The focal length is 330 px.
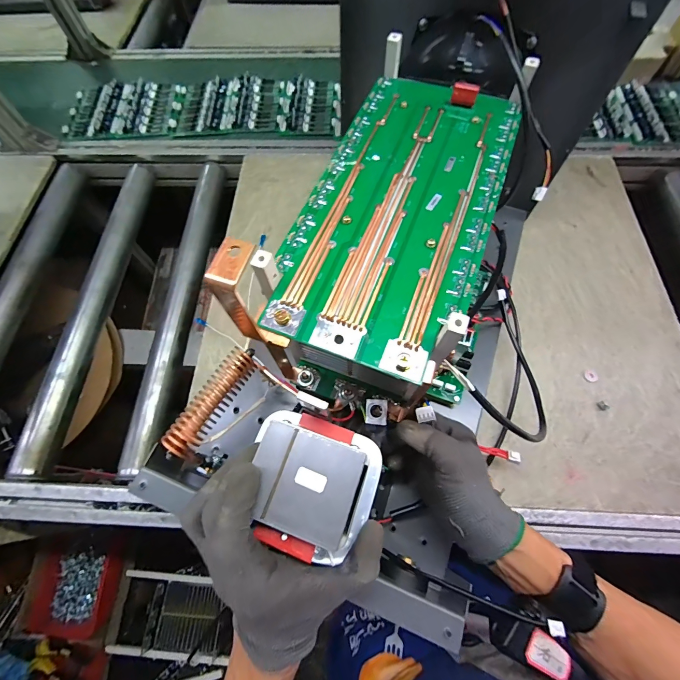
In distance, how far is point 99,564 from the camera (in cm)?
69.2

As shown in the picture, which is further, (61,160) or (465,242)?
(61,160)

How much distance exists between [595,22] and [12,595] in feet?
4.247

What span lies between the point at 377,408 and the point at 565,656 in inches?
9.38

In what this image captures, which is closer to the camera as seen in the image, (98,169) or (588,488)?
(588,488)

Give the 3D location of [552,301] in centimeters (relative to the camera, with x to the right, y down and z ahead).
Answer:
(32.3, -5.9, 50.1)

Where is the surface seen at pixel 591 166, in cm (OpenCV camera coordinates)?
(46.7, -32.2, 61.0)

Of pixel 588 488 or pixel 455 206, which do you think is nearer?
pixel 455 206

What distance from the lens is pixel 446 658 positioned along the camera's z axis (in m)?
0.376

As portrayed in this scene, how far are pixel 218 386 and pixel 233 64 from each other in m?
0.850

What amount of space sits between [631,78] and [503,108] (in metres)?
0.689

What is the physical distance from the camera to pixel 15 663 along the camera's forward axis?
59.6 cm

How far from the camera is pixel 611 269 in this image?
0.525m

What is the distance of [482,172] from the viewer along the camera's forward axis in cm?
26.6

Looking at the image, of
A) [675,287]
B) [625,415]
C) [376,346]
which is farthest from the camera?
[675,287]

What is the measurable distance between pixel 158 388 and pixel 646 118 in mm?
1014

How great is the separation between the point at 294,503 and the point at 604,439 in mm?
422

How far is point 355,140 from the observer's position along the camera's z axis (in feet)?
0.944

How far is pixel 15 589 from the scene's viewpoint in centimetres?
67.1

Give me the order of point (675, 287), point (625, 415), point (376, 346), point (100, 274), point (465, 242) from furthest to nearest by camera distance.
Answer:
point (675, 287) > point (100, 274) > point (625, 415) > point (465, 242) > point (376, 346)

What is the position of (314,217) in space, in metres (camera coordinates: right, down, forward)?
(-0.019, -0.095, 0.254)

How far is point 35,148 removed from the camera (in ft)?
2.179

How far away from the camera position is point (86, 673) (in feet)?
1.979
